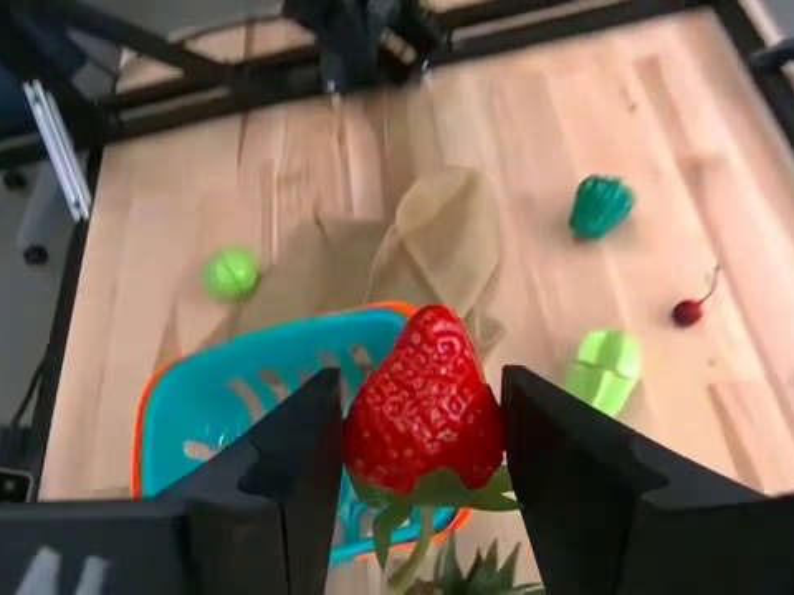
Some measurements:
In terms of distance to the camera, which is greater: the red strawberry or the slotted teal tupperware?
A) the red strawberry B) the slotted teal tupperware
B)
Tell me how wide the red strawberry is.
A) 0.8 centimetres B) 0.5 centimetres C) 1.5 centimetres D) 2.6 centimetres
D)
